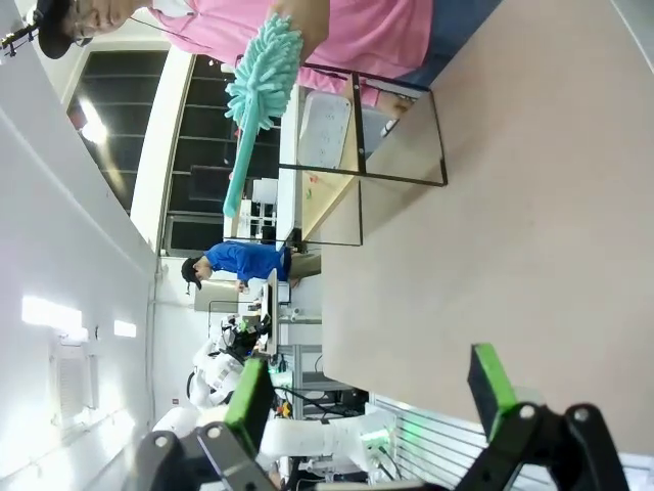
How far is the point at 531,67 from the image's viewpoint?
38.2 centimetres

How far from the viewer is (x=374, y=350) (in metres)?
0.85

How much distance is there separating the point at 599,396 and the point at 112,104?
23.672 ft

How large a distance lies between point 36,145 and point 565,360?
9.199ft

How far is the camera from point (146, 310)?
17.650 ft

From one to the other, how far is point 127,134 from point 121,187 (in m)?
0.97

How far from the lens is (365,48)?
65.0 centimetres

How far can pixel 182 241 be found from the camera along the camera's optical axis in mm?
5993

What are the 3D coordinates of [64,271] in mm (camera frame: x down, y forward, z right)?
(136, 2578, -2107)

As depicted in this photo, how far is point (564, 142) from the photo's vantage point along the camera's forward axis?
0.35 meters

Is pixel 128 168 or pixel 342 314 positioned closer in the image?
pixel 342 314

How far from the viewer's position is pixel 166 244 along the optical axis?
5889mm

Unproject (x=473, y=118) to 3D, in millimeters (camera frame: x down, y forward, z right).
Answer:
(-212, 515, 238)

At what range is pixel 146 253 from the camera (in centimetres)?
525.5

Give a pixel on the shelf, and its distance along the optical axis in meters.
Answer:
(329,199), 0.698 meters

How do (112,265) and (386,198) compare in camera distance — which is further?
(112,265)

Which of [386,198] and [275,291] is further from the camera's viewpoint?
[275,291]

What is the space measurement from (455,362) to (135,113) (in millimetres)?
6772

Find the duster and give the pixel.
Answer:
(260,93)
